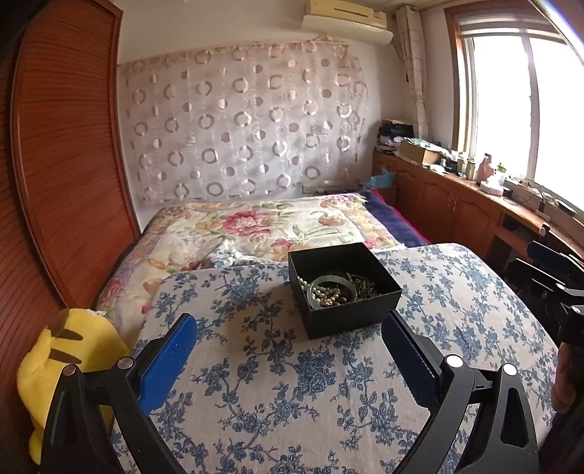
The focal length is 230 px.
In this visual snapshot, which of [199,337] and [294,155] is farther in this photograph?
[294,155]

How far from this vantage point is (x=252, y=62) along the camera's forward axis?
1573 millimetres

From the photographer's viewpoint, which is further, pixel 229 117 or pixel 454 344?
pixel 229 117

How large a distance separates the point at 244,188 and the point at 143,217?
3.589 ft

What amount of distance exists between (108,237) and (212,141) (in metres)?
1.326

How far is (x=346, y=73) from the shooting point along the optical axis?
1.741 meters

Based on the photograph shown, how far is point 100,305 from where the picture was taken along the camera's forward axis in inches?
22.55

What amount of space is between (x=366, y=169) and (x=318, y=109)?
0.792 meters

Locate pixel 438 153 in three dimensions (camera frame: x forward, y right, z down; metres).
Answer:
(1.499, 1.178, -0.687)

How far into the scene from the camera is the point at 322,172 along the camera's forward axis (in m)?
2.172

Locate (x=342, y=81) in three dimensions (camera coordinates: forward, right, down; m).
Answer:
(1.776, 0.472, -1.466)

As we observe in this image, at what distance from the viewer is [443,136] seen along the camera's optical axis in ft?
5.326

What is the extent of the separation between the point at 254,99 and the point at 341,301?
6.499 feet

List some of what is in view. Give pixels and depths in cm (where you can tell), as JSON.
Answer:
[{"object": "floral bedspread", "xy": [260, 227], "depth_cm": 118.1}, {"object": "black box", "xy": [343, 316], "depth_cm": 26.2}, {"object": "jewelry", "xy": [335, 292], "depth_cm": 32.5}, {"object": "blue-flowered cloth", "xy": [290, 406], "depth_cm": 19.4}, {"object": "yellow plush toy", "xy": [41, 376]}]

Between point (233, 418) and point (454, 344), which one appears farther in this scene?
point (454, 344)

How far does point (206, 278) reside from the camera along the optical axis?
1.265ft

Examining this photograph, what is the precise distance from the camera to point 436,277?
0.365 metres

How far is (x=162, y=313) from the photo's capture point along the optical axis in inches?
12.06
